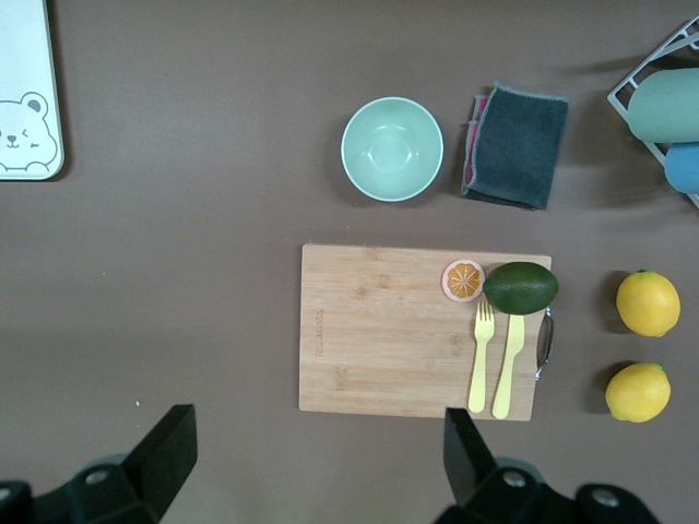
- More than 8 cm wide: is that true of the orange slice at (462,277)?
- No
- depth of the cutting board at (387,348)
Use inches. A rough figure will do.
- Approximately 23 in
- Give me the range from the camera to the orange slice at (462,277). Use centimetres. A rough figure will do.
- Approximately 56 cm
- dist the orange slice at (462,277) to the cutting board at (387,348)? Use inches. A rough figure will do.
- Approximately 6 in
